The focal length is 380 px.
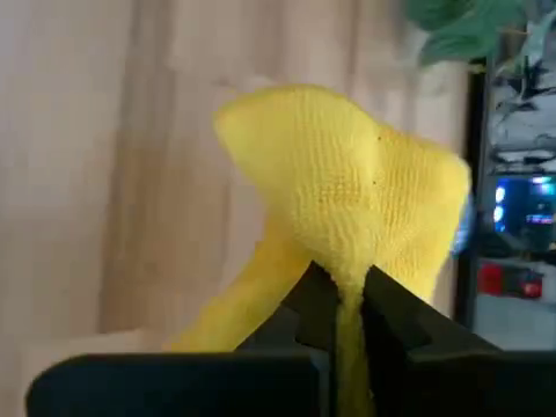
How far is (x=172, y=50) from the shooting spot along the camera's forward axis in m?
0.182

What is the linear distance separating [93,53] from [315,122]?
11.2cm

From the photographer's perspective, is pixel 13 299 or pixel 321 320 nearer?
pixel 321 320

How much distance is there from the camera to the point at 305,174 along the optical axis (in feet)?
0.310

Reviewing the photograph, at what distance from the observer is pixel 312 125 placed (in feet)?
0.320

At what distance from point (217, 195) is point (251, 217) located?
2.6 cm

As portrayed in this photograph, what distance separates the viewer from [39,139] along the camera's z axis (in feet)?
0.487

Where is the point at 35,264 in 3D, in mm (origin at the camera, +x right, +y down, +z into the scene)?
(-91, 21, 149)

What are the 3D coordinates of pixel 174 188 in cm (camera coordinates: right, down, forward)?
(-4.9, -1.0, 18.5)

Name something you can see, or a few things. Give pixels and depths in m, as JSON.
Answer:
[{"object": "cloth", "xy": [343, 276], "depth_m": 0.083}]

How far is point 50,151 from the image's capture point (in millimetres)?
151

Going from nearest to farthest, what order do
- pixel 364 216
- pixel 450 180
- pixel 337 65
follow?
pixel 364 216 < pixel 450 180 < pixel 337 65

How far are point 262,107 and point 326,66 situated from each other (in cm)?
16.9

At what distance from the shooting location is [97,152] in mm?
162

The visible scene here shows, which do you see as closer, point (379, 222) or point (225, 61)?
point (379, 222)

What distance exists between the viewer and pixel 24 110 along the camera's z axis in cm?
14.4

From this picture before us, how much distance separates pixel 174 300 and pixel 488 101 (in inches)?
14.25

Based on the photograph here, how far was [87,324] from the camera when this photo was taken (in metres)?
0.162
